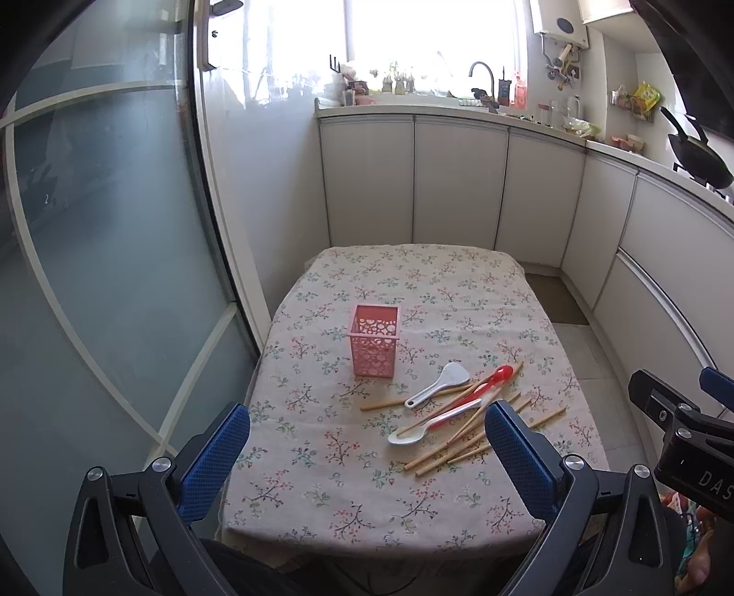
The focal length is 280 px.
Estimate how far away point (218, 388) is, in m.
0.397
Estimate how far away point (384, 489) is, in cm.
33.2
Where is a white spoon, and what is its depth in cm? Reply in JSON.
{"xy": [454, 375], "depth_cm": 46.4}
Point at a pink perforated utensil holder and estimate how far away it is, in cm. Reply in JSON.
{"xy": [375, 323], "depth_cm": 48.9}
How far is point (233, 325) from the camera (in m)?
0.443
